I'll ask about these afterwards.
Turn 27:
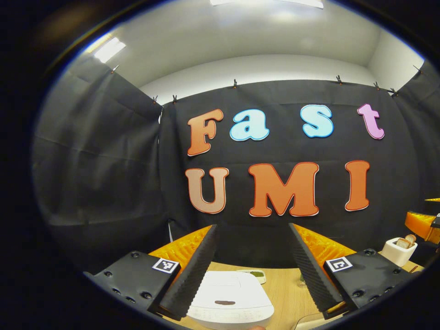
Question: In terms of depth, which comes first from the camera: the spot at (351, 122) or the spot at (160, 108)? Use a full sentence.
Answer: Between the spot at (351, 122) and the spot at (160, 108), the one more in the foreground is the spot at (351, 122).

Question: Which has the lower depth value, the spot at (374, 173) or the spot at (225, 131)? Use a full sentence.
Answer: Of the spot at (374, 173) and the spot at (225, 131), the one in front from the camera's view is the spot at (374, 173).

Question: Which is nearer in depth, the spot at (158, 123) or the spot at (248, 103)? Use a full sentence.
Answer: Comparing the spot at (158, 123) with the spot at (248, 103), the nearer to the camera is the spot at (248, 103).

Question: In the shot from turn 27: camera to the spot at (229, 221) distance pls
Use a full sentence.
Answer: The spot at (229, 221) sits 78.2 cm from the camera.

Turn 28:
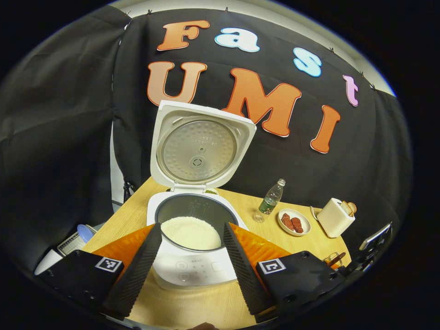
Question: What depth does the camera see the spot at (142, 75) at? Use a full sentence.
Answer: In this image, the depth of the spot at (142, 75) is roughly 59.6 cm.

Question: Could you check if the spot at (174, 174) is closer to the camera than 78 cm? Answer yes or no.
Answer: yes

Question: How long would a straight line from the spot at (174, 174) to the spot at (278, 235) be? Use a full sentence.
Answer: The distance separating the spot at (174, 174) and the spot at (278, 235) is roughly 51.4 cm.

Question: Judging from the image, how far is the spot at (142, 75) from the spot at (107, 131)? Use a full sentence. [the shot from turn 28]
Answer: The distance separating the spot at (142, 75) and the spot at (107, 131) is roughly 43.3 cm.

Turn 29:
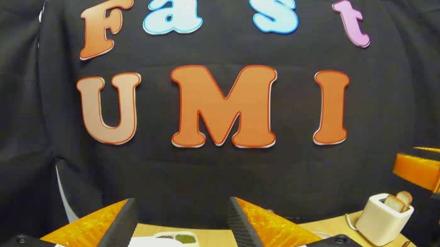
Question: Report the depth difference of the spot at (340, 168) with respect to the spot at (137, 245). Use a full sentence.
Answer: The range offset of the spot at (340, 168) beyond the spot at (137, 245) is 25.9 cm.

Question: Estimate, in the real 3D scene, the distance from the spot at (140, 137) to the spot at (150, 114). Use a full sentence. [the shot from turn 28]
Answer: The direct distance between the spot at (140, 137) and the spot at (150, 114) works out to 19.3 cm.

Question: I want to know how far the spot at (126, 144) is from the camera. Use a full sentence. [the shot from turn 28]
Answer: By my estimate, the spot at (126, 144) is 80.0 cm from the camera.

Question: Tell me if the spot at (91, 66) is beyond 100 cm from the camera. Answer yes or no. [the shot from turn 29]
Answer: no

